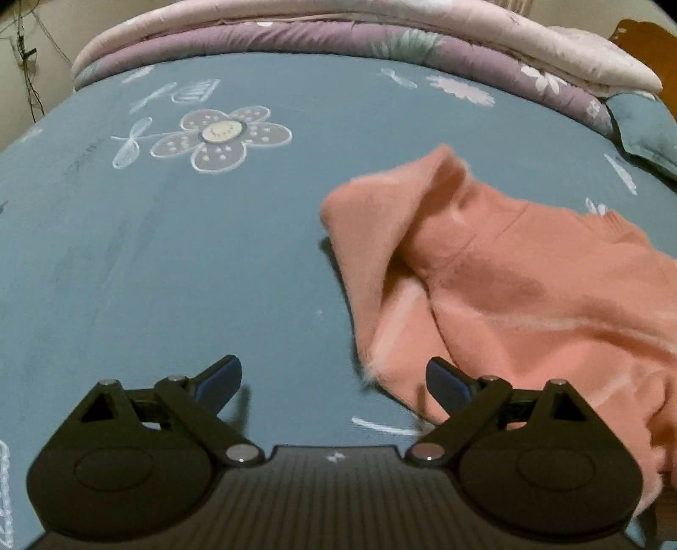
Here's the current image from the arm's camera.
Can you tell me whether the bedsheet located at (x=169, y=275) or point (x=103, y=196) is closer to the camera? the bedsheet located at (x=169, y=275)
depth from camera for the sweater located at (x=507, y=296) 7 inches
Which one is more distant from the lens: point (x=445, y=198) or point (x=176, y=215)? point (x=176, y=215)
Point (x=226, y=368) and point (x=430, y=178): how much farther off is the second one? 3 inches
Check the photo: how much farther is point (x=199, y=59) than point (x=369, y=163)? 10 inches
